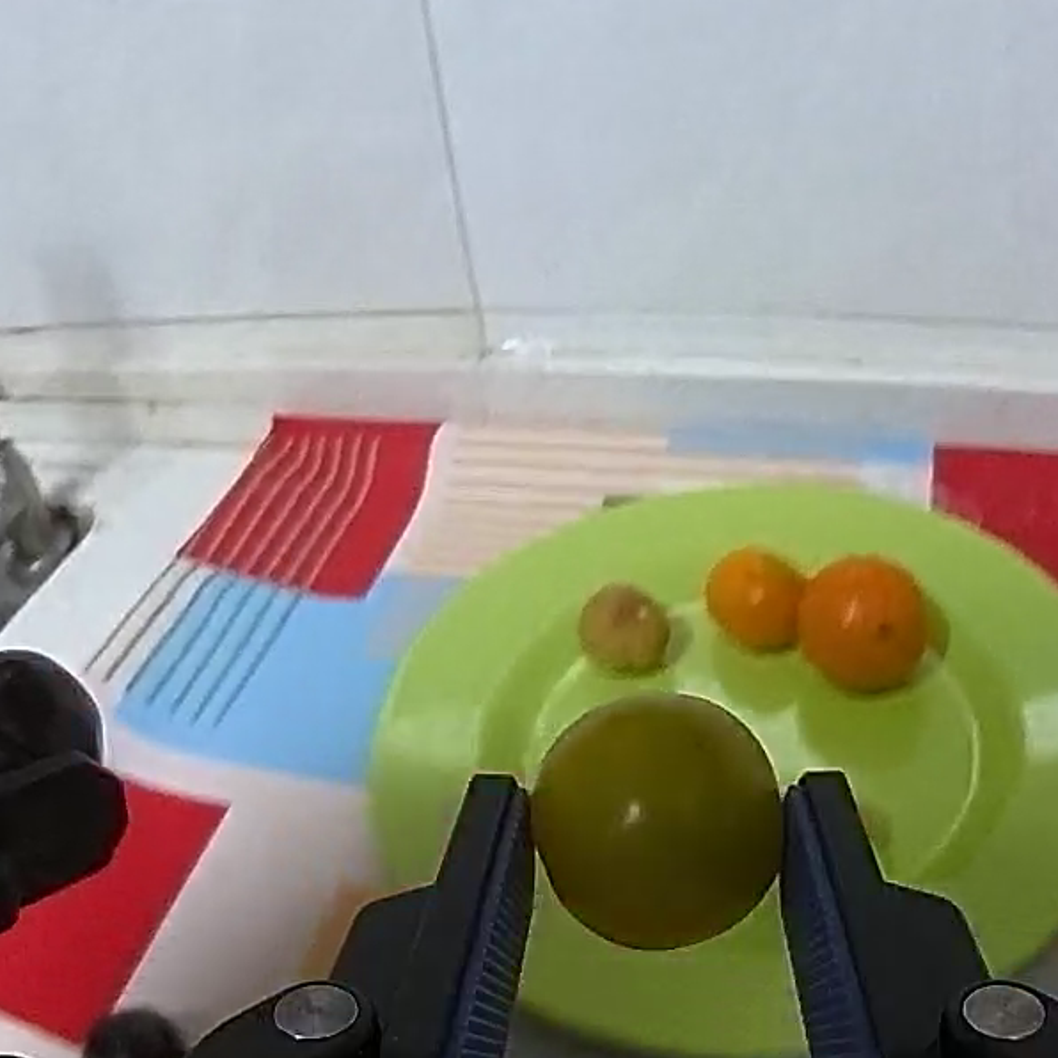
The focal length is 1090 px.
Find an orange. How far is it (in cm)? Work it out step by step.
Location: (861, 616)
Opposite edges: (862, 556), (862, 693)
Size in the image = 693 - 556 = 137 px
Real size ≈ 4.0 cm
Depth = focal length · real size / size in the image = 1090 · 4.0 / 137 = 31.8 cm
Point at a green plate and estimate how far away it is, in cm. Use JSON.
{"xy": [989, 776], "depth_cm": 28.8}
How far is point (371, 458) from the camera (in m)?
0.449
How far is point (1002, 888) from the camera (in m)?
0.252
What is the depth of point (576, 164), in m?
0.397
